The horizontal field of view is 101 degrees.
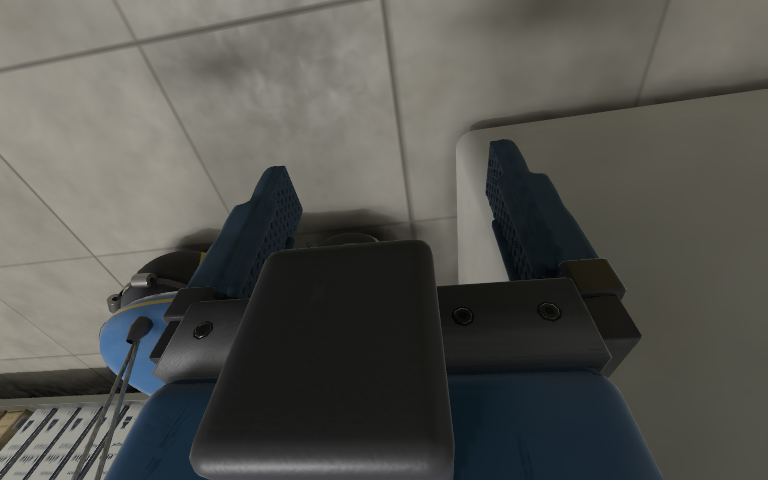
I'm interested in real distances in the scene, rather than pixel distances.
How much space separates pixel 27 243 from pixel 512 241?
1133 millimetres

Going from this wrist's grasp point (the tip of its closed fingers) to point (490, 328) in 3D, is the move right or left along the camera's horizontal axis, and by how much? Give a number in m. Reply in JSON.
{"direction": "right", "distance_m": 0.020}

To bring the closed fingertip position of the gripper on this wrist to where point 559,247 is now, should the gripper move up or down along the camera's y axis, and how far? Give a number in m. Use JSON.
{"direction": "down", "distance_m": 0.032}

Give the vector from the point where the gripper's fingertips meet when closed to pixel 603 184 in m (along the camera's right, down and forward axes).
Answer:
(0.236, -0.030, 0.187)

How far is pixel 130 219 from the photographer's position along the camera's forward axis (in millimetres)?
719

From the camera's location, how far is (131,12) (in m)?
0.480

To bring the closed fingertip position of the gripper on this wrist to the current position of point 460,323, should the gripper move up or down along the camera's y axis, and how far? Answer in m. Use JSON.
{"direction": "down", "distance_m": 0.048}

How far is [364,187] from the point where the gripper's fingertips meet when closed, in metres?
0.501

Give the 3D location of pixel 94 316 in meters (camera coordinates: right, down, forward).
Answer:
(-0.866, 0.229, 0.945)

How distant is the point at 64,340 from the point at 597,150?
152.0cm

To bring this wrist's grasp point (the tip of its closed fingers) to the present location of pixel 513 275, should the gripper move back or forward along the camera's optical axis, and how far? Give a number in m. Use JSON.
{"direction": "back", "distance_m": 0.041}

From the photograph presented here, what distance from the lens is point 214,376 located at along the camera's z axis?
6.9 centimetres

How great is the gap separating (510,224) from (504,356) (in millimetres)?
67

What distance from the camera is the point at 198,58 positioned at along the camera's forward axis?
1.689 feet

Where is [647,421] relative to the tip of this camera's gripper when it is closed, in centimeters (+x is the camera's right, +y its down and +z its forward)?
(13.6, 12.5, 1.0)

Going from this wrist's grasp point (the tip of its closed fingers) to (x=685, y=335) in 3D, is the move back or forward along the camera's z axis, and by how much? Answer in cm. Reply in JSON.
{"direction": "forward", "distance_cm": 4.3}

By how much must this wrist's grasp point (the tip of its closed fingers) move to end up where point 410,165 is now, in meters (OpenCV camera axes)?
(0.050, -0.115, 0.460)

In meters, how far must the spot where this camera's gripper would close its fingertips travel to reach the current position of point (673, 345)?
0.204

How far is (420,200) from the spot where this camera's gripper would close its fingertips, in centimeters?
51.6

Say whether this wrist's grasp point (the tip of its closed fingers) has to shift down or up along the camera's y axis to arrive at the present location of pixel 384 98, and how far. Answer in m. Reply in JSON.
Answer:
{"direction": "up", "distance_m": 0.213}
